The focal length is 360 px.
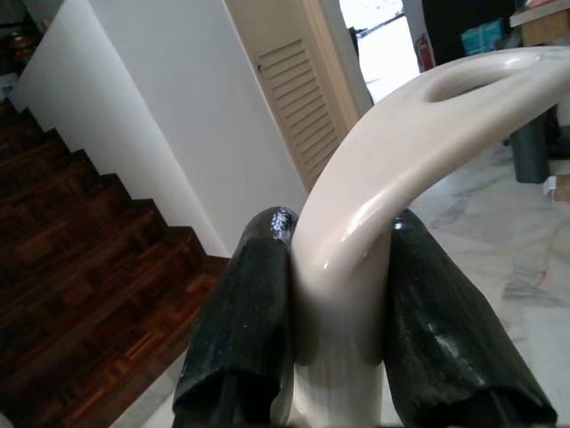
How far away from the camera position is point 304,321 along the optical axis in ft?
0.227

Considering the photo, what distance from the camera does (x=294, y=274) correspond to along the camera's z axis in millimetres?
69

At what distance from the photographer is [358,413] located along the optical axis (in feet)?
0.269

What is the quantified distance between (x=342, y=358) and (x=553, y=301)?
1076mm

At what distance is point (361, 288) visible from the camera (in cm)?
6.3

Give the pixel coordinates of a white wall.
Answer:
[170,117]

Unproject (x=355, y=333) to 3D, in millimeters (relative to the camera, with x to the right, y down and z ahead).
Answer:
(13, 23, 68)

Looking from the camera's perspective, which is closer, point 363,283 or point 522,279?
point 363,283

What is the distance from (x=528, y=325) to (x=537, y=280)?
0.130 metres

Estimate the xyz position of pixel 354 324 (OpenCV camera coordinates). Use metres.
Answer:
(0.013, 0.021, 0.067)

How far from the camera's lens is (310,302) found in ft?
0.218

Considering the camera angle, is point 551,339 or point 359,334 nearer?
point 359,334

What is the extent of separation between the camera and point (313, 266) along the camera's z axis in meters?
0.064

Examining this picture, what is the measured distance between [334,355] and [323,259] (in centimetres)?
2.3

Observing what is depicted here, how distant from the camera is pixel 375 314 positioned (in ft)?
0.219

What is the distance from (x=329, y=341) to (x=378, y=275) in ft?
0.056

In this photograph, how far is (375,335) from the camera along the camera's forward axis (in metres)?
0.070
